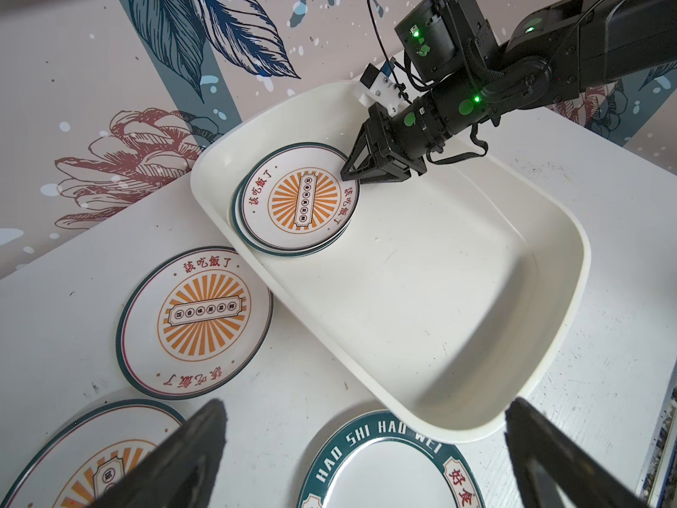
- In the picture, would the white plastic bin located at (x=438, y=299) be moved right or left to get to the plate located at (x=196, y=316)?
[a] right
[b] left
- [b] left
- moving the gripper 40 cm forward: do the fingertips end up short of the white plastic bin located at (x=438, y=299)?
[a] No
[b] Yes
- [a] No
